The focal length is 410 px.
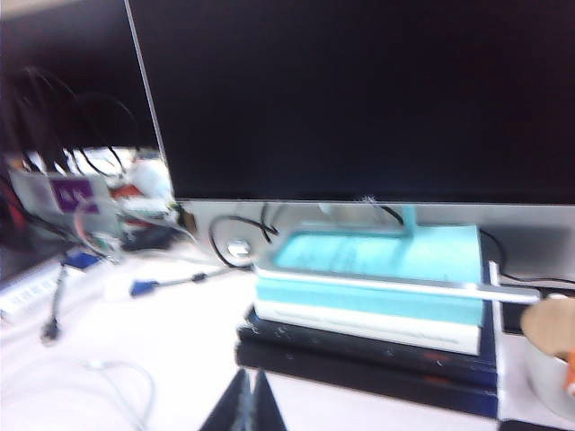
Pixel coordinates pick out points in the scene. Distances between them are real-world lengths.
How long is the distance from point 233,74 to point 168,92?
0.306 feet

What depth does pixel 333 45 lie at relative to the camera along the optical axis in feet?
1.356

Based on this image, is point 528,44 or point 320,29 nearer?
point 528,44

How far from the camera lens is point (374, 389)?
1.431ft

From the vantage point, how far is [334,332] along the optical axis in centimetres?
46.9

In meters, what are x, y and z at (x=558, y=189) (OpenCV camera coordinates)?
(0.256, -0.024, 0.395)

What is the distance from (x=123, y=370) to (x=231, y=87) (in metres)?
0.376

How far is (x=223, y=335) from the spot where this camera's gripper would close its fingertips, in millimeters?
494

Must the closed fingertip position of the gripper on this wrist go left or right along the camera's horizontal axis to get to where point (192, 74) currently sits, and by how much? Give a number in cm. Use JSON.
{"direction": "left", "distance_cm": 10.8}

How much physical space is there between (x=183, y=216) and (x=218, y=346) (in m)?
0.402

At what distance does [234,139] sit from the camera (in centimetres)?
49.5

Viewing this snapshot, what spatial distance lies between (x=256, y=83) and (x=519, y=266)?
0.467 metres

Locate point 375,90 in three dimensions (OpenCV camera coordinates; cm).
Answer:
(8.4, -12.6, 41.5)

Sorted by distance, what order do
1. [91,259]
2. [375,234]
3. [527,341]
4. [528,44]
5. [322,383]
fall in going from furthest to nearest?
[91,259] > [375,234] > [322,383] > [527,341] > [528,44]

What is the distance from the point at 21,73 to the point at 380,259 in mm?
894

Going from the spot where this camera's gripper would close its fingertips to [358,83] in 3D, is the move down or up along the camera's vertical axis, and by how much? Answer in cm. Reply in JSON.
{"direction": "up", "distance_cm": 17.1}

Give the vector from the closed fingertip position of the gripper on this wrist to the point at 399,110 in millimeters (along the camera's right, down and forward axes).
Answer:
(117, -142, 319)

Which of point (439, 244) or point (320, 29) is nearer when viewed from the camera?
point (320, 29)

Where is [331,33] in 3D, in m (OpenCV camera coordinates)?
(0.038, -0.181, 0.410)

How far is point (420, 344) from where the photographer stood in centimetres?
43.1

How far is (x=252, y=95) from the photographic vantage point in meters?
0.464

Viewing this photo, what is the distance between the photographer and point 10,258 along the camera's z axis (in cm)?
85.6

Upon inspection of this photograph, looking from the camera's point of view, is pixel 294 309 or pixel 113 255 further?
pixel 113 255

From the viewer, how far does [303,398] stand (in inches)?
17.59

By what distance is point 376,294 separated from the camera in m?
0.446

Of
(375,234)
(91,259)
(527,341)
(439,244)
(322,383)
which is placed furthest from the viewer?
(91,259)

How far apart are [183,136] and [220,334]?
0.892 ft
